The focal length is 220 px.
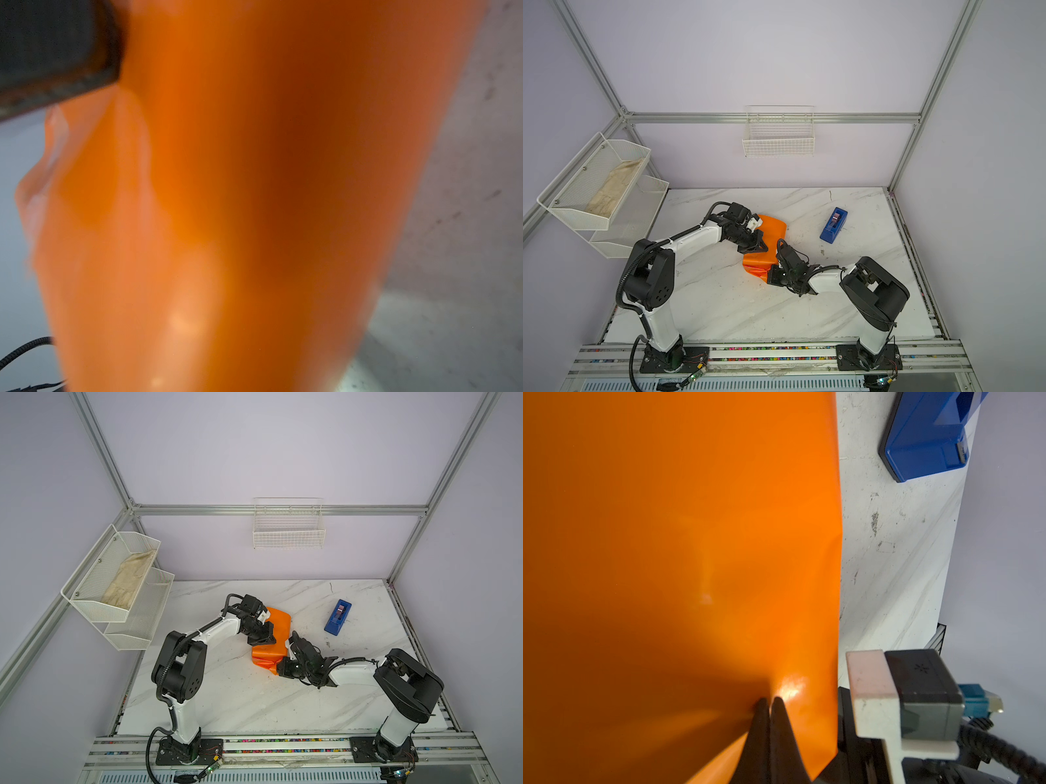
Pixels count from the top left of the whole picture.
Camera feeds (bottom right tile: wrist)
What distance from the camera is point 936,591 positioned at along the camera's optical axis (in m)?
0.509

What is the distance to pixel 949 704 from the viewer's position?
9.9cm

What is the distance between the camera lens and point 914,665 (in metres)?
0.114

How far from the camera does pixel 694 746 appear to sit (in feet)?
0.258

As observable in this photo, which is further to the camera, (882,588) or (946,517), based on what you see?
(946,517)

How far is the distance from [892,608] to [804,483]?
34.2 cm

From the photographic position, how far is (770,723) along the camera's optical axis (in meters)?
0.078

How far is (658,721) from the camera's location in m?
0.072

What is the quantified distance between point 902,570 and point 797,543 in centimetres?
33.3

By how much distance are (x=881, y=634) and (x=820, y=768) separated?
26.8 centimetres

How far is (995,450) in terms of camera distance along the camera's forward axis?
0.447 m

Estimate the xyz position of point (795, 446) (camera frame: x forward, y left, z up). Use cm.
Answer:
(6.8, -0.3, 4.1)

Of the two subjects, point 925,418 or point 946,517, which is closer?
point 925,418

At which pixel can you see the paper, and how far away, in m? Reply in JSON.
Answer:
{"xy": [651, 544], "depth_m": 0.053}

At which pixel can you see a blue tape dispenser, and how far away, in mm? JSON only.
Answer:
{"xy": [925, 442], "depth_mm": 211}

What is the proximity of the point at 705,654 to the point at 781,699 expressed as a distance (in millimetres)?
36

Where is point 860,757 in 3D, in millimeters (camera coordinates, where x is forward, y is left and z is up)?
(152, -50, -105)

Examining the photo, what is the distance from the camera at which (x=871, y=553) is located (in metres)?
0.281
